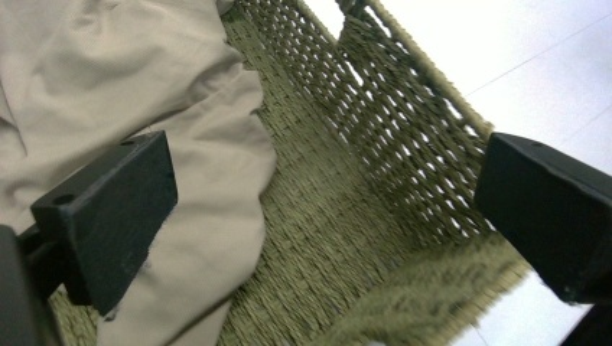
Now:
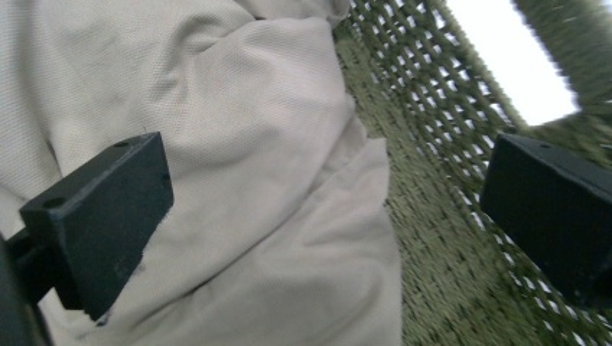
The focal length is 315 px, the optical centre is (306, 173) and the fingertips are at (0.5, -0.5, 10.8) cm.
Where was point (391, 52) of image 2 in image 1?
[268, 22]
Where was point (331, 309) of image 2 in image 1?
[216, 178]
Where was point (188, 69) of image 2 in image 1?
[103, 18]
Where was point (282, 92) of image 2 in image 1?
[169, 28]
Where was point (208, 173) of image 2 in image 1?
[114, 78]
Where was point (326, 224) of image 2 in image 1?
[210, 124]
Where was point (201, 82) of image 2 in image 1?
[112, 25]
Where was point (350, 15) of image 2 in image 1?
[240, 2]
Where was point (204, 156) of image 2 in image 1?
[110, 65]
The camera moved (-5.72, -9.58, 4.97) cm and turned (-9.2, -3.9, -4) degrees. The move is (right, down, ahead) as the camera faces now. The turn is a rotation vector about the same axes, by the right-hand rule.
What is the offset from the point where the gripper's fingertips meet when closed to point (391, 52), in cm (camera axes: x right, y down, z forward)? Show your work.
Match in image 1: (268, 22)
Lens distortion: small
Without the rotation = (268, 22) rotated by (9.2, 3.9, 4) degrees = (300, -47)
Shift in y = -47 - 52 = -99 px
Pixels from centre = -47 - 173 = -220 px
Depth = (focal length · move down - pixels from centre · move ahead) / shift = (315 · (-9.58) - (-220) · 4.97) / (-99) = (-3017.7 - (-1093.4)) / (-99) = -1924.3 / (-99) = 19.4 cm
Right of the camera = (x - centre x) · depth / focal length = (391 - 306) · 19.4 / 315 = 5.2 cm
Down from the camera = (y - centre y) · depth / focal length = (52 - 173) · 19.4 / 315 = -7.5 cm
Offset = (right, down, depth) - fingertips = (5.2, -7.5, 19.4) - (0.5, -0.5, 10.8) = (4.7, -7.0, 8.6) cm
Between the fingers? no
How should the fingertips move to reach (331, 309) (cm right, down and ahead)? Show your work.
Match in image 1: (216, 178)
Lens distortion: small
Without the rotation = (216, 178) rotated by (9.2, 3.9, 4) degrees = (240, 122)
Shift in y = 122 - 309 = -187 px
Pixels from centre = 122 - 173 = -51 px
Depth = (focal length · move down - pixels from centre · move ahead) / shift = (315 · (-9.58) - (-51) · 4.97) / (-187) = (-3017.7 - (-253.47)) / (-187) = -2764.23 / (-187) = 14.8 cm
Right of the camera = (x - centre x) · depth / focal length = (331 - 306) · 14.8 / 315 = 1.2 cm
Down from the camera = (y - centre y) · depth / focal length = (309 - 173) · 14.8 / 315 = 6.4 cm
Offset = (right, down, depth) - fingertips = (1.2, 6.4, 14.8) - (0.5, -0.5, 10.8) = (0.7, 6.9, 4.0) cm
Between the fingers? no
